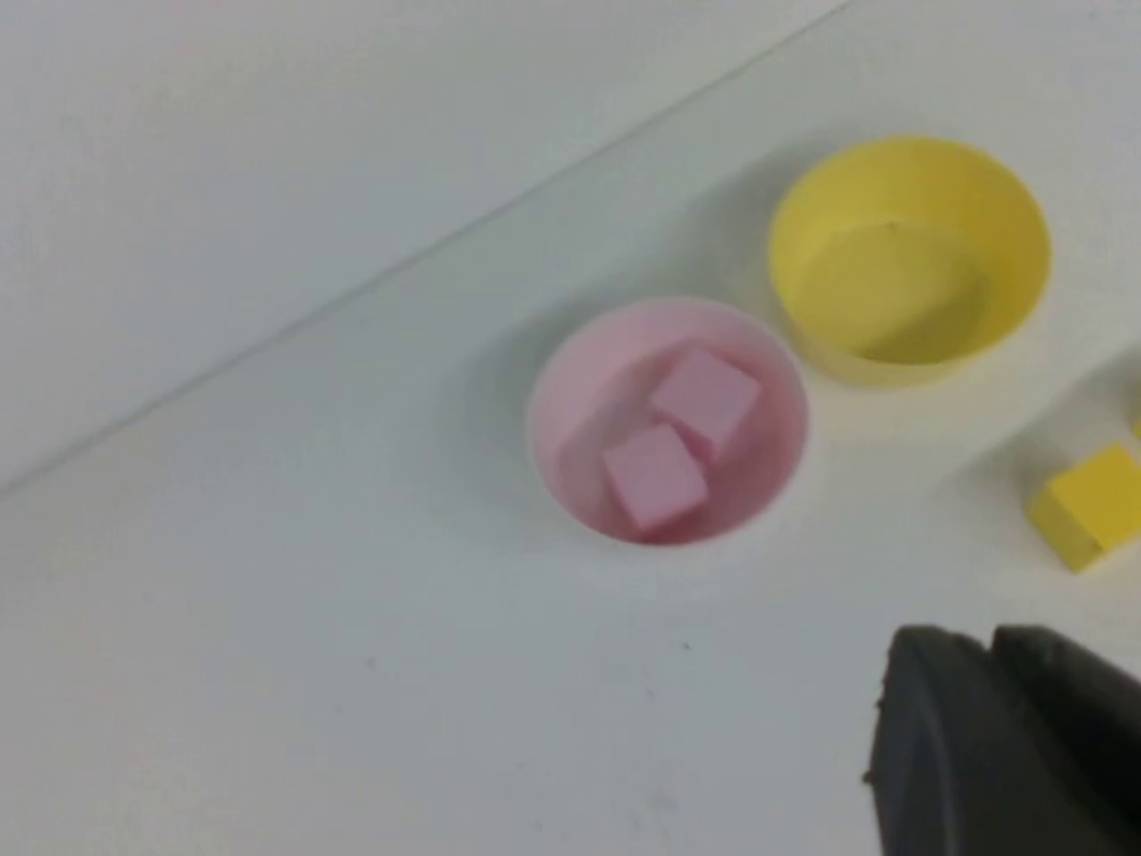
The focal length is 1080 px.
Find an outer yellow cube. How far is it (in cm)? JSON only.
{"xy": [1088, 512], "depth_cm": 44.7}
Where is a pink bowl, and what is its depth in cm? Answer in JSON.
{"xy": [592, 391], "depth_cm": 51.2}
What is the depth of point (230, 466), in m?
0.519
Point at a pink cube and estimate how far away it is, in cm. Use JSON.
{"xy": [655, 477], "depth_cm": 47.7}
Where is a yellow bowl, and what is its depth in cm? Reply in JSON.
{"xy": [910, 248], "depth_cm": 54.1}
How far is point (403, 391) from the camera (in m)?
0.531
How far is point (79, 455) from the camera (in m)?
0.528
